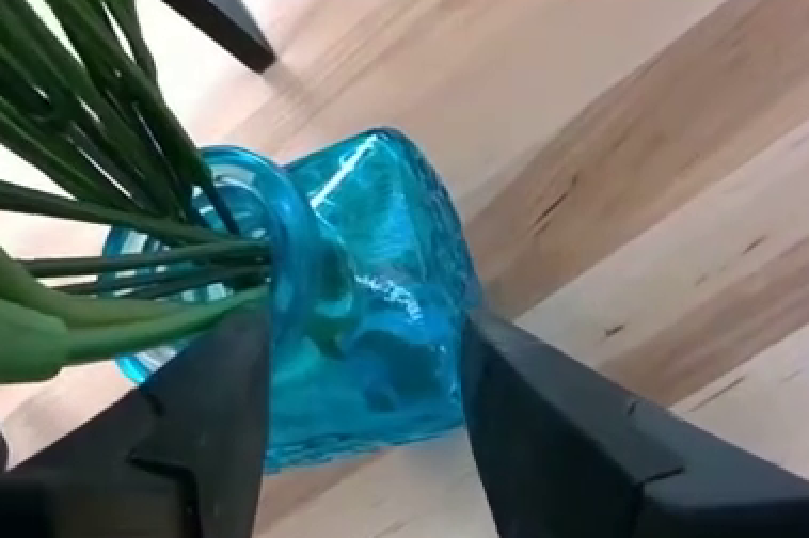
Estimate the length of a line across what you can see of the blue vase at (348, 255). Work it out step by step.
Real size ≈ 7.2 cm
Edge pixels: (327, 148), (387, 446)
Size in pixels = sqrt((387 - 327)^2 + (446 - 148)^2) = 304 px
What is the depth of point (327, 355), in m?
0.15
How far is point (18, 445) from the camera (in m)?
0.30
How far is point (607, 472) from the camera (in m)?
0.06
